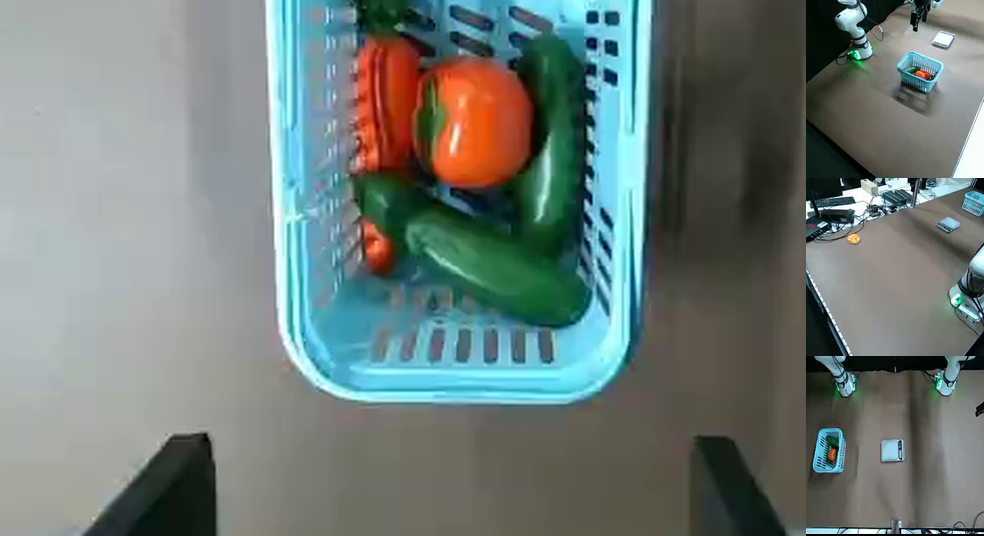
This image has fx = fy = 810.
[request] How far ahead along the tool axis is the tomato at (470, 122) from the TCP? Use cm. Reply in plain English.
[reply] Ignoring sideways offset, the tomato at (470, 122) is ahead of the fingertips along the gripper's pointing direction by 34.8 cm.
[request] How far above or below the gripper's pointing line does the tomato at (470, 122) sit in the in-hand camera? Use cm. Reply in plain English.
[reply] According to the wrist camera, the tomato at (470, 122) sits relative to the claw's center line at 3.8 cm up.
